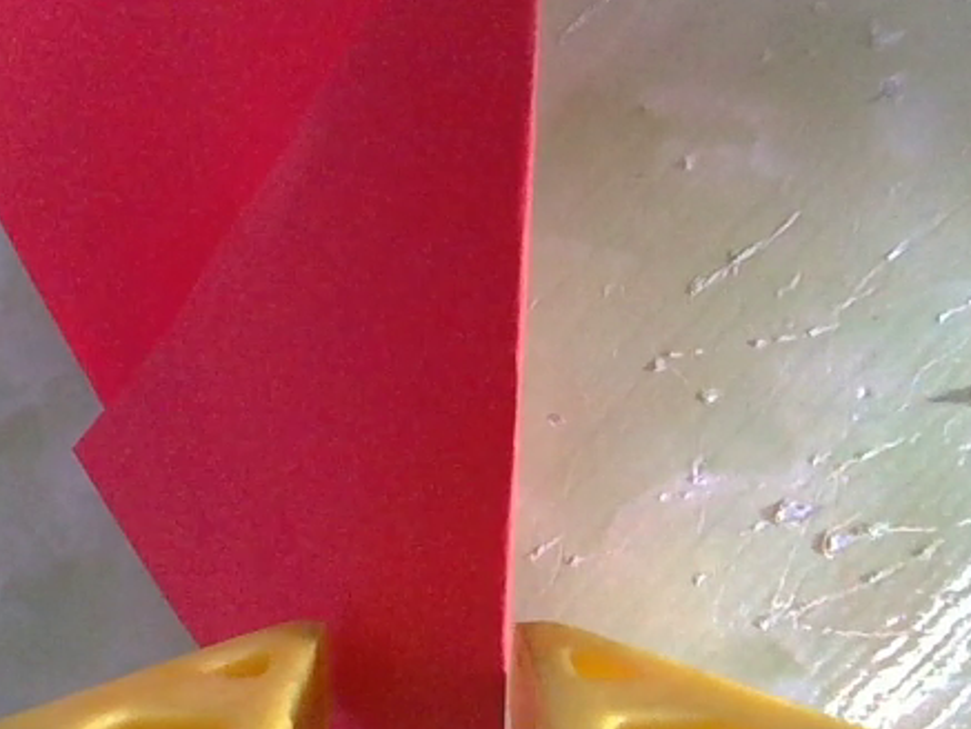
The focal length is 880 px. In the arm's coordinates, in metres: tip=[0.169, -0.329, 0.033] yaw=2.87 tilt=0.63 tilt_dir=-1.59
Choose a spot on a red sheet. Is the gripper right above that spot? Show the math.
Red sheet: pixel (298, 252)
Spot straight below the gripper: (426, 603)
Error right in the picture ≈ -0.018 m
Error up in the picture ≈ 0.042 m
Picture right, in the arm's axes = (cos(yaw), sin(yaw)) = (cos(2.87), sin(2.87)) = (-0.963, 0.268)
Picture up, in the arm's axes = (-sin(yaw), cos(yaw)) = (-0.268, -0.963)
Move = error right × picture right + error up × picture up = -0.018 × (-0.963, 0.268) + 0.042 × (-0.268, -0.963) = (0.006, -0.045) m
New position = tip + move = (0.169, -0.329) + (0.006, -0.045) = (0.175, -0.374) m
Distance to move = √(0.006² + (-0.045)²) = 0.045 m
Lined up (within 0.02 m)? 0.045 ≥ 0.02, so no
